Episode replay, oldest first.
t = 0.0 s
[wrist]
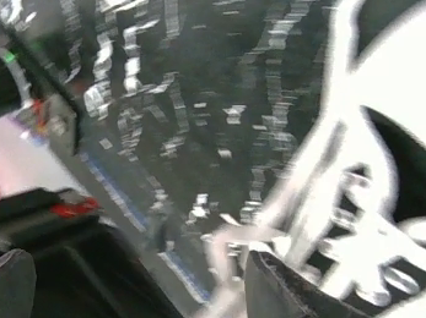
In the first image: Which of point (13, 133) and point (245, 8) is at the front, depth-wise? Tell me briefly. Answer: Point (245, 8), I think.
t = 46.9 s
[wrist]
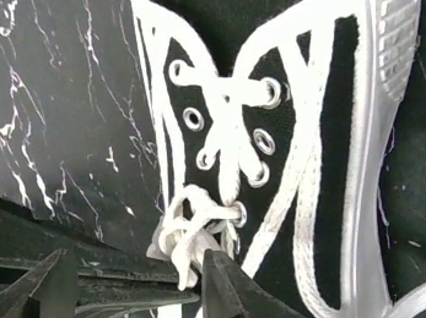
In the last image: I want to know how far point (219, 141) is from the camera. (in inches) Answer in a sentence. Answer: That's 6.6 inches.
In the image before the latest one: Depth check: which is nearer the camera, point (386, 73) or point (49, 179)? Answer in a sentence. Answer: Point (386, 73) is in front.
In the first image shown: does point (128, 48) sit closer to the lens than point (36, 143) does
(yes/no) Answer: Yes.
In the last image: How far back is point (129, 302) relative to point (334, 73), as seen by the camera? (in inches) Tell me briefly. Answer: by 1.3 inches
